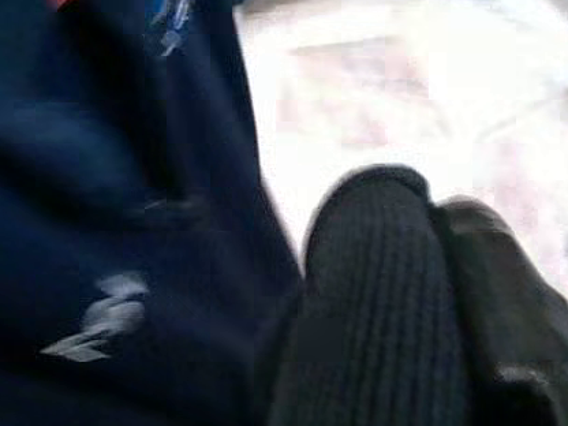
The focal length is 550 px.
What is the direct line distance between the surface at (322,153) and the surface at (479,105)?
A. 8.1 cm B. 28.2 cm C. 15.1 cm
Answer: B
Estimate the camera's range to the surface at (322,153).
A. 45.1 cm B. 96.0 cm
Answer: B
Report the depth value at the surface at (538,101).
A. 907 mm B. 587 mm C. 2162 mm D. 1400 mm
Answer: A
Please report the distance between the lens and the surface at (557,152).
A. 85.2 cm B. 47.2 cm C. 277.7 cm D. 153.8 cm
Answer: A
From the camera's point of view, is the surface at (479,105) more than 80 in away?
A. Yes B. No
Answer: B
